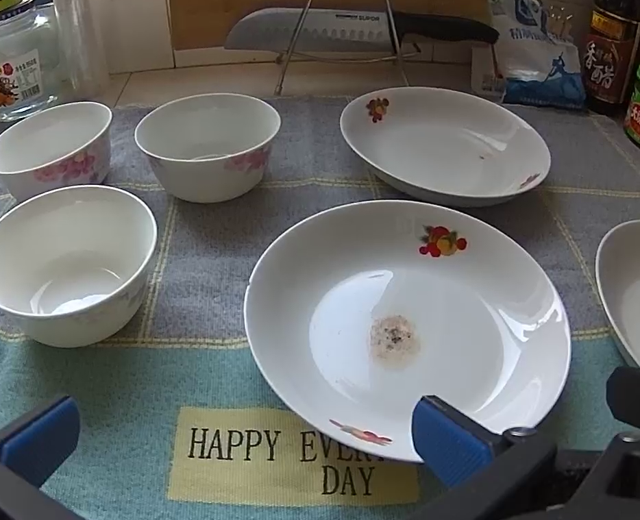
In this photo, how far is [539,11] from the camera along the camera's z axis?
0.527 meters

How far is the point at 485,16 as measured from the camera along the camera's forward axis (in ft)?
1.739

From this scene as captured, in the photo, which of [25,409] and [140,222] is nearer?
[25,409]

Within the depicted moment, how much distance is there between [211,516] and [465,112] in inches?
16.33

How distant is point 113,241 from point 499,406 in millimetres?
249

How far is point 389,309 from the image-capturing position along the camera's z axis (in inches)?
11.95

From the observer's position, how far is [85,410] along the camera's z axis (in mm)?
247

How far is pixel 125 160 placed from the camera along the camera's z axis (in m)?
0.425

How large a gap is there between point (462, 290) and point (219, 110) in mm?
244

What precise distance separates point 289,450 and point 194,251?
0.529ft

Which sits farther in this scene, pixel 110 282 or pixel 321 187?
pixel 321 187

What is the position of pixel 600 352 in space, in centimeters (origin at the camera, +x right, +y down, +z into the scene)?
(18.3, 5.7, 29.2)

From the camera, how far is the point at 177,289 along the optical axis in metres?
0.318

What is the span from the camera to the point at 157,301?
31.0 centimetres

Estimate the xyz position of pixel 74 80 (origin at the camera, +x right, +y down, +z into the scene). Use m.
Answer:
(-0.282, -0.216, 0.528)

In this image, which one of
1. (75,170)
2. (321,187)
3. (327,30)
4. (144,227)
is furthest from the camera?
(327,30)

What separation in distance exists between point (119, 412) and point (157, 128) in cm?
23.6

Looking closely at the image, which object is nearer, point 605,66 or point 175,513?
point 175,513

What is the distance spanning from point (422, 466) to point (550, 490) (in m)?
0.161

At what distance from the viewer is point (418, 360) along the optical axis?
27.7cm

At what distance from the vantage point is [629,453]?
7.9 centimetres

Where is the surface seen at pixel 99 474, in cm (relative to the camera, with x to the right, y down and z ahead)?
(-10.7, 10.7, 22.1)

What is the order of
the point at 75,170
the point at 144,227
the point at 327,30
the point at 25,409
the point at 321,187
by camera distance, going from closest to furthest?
the point at 25,409
the point at 144,227
the point at 75,170
the point at 321,187
the point at 327,30
